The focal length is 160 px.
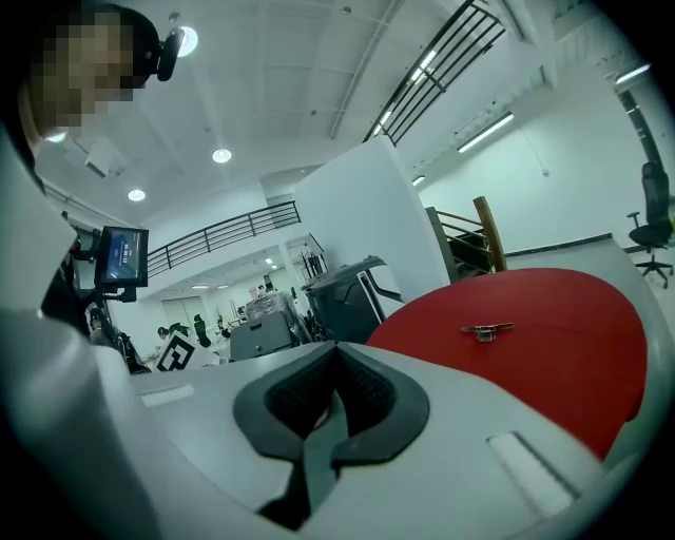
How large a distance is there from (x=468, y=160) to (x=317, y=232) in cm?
363.5

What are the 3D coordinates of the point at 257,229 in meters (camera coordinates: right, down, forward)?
(-2.379, -1.044, 4.444)

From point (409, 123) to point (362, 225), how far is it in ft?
7.829

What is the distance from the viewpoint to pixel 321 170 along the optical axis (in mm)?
2409

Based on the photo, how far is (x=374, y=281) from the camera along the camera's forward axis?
3.943 ft

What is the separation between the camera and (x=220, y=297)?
5.014 metres

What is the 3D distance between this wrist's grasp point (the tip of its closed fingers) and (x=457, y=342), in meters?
0.557

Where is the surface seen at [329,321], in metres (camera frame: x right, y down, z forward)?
(-0.059, 0.431, 1.168)

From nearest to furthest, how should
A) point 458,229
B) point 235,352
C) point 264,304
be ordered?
point 235,352, point 264,304, point 458,229

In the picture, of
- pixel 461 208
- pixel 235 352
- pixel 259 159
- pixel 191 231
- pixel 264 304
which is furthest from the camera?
pixel 259 159

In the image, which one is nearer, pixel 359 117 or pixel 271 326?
pixel 271 326

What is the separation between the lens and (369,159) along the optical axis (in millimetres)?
1375

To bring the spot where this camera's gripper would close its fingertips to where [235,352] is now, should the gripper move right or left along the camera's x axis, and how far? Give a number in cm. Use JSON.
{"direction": "left", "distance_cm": 77.4}

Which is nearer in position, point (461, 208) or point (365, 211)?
point (365, 211)

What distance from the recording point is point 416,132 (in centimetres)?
219.6

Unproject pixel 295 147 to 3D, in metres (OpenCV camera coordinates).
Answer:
(-1.464, -4.126, 4.805)

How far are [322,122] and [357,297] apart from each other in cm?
597.2

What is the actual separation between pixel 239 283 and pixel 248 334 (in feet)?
16.724

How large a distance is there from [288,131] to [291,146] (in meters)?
0.581

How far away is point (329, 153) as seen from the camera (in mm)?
5258

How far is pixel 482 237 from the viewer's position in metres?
1.859

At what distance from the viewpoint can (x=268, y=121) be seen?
3.540 metres

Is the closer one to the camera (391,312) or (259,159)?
(391,312)

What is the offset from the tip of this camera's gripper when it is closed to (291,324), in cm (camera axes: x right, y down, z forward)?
(-49.9, 61.1, 156.2)

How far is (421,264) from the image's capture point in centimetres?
126.1

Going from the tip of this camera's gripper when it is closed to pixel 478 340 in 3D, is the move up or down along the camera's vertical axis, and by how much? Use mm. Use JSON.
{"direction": "down", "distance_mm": 188}

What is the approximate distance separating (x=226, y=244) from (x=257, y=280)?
1.905 metres
